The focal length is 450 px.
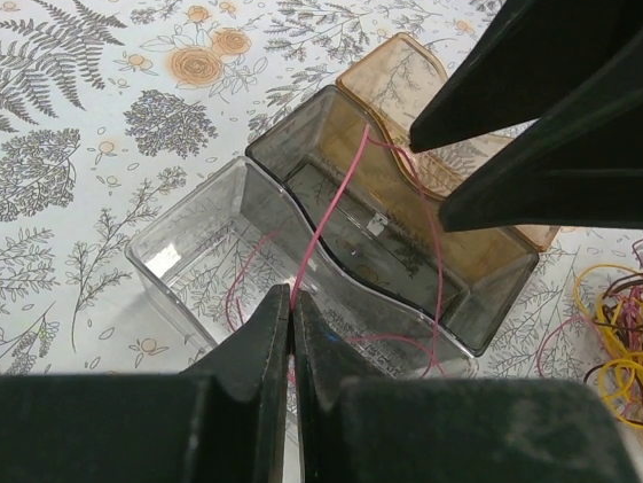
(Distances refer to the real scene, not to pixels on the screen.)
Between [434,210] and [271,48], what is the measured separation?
193 millimetres

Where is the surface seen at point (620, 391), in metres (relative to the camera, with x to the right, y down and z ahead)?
(0.185, 0.093, 0.285)

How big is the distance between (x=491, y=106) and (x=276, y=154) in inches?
5.19

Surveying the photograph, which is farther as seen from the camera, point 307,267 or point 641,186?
point 307,267

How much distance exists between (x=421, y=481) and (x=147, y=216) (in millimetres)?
273

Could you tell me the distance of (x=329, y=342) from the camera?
9.5cm

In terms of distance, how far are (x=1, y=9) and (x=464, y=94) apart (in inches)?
13.23

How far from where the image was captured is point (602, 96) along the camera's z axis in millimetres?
124

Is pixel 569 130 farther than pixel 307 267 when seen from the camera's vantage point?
No

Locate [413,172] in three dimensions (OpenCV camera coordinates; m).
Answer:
(0.068, -0.051, 0.340)

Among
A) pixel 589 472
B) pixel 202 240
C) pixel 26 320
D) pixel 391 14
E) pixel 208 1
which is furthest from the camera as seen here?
pixel 391 14

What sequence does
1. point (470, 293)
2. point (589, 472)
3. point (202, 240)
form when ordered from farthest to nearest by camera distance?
point (470, 293) → point (202, 240) → point (589, 472)

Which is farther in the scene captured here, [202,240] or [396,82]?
[396,82]

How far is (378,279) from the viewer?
30.0 centimetres

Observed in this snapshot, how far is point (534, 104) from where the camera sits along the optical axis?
18.5 cm

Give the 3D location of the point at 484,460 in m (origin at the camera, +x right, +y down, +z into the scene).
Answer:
(0.011, 0.015, 0.031)

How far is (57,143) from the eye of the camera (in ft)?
0.916

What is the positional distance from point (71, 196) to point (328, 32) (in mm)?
255

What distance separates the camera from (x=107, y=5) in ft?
1.114

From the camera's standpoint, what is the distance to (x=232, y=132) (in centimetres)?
31.9

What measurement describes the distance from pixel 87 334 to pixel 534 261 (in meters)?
0.250

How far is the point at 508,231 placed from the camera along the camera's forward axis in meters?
0.266

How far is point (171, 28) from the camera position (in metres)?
0.346
